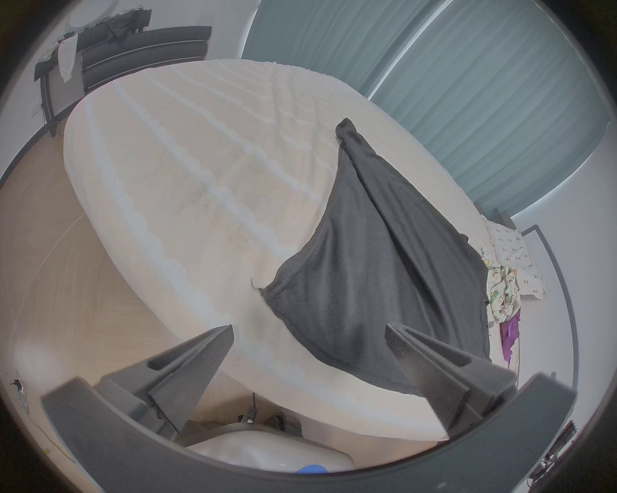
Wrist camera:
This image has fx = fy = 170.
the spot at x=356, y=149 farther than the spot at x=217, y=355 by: 214 millimetres
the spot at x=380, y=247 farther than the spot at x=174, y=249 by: 85 millimetres
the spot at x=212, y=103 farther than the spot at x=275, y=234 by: 50 millimetres
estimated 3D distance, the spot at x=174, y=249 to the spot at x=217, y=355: 86 millimetres
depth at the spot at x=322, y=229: 168 millimetres
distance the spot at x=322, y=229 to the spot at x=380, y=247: 79 millimetres
